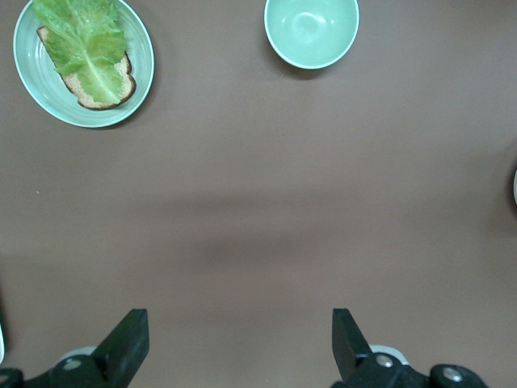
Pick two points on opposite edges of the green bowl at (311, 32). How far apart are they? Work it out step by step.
Actual span ≈ 12.8 cm
Opposite edges: (266, 34), (355, 34)
Span in pixels = 355 − 266 = 89 px
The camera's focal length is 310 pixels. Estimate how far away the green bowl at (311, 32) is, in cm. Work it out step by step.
Depth = focal length × actual span / span in pixels = 310 × 12.8 / 89 = 44.6 cm
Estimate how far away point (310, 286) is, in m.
0.57
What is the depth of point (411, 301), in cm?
59.2
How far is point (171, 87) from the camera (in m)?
0.49
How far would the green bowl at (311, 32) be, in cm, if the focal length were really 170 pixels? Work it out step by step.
Depth = focal length × actual span / span in pixels = 170 × 12.8 / 89 = 24.4 cm
